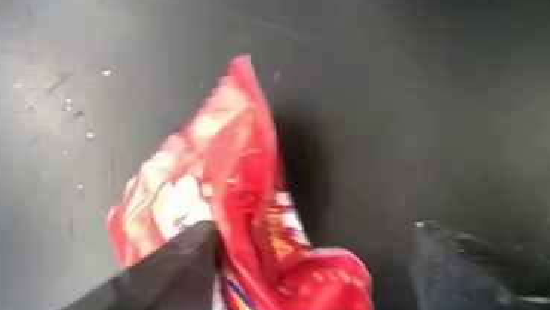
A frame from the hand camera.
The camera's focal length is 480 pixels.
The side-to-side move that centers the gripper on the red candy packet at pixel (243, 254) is 1.6 cm left.
